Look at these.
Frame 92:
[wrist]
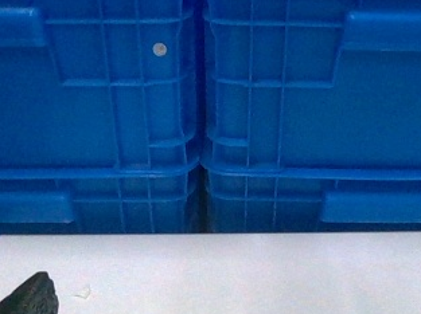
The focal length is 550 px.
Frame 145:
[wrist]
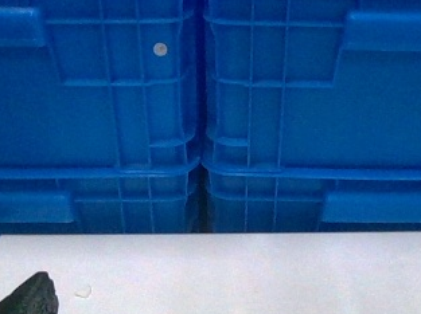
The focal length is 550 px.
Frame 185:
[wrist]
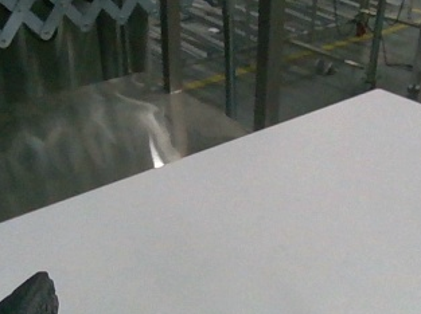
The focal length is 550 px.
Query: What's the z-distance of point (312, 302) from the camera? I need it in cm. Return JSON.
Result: {"estimate_cm": 40.6}
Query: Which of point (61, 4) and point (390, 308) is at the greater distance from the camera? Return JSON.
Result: {"estimate": "point (61, 4)"}
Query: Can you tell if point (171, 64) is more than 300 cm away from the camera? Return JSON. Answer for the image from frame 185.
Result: {"estimate": false}
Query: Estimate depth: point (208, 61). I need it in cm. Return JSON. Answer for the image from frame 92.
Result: {"estimate_cm": 43.4}
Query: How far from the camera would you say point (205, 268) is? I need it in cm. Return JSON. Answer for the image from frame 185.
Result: {"estimate_cm": 44.1}
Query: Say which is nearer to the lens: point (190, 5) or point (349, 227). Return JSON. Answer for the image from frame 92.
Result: {"estimate": "point (190, 5)"}
